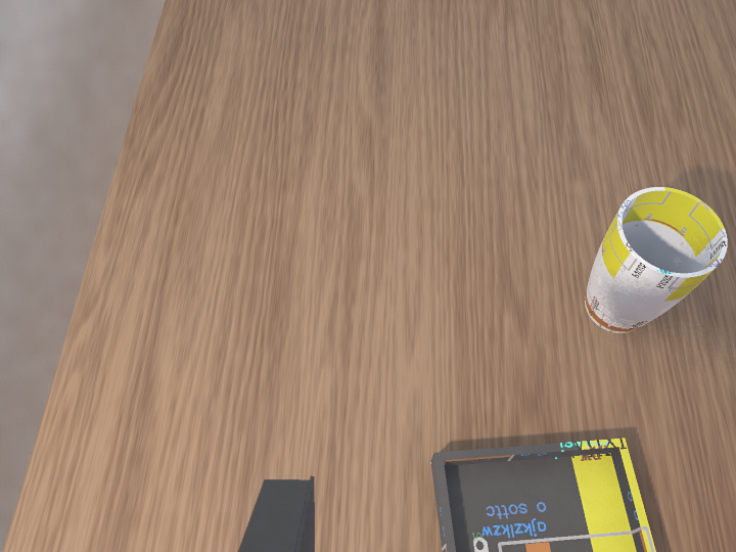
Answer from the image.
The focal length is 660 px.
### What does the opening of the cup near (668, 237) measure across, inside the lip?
1.8in

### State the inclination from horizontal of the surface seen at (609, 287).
85 degrees

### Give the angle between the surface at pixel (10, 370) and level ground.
90 degrees

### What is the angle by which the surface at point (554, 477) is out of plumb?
90 degrees

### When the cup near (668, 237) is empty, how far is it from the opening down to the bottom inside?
2.7in

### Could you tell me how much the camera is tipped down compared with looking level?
60 degrees

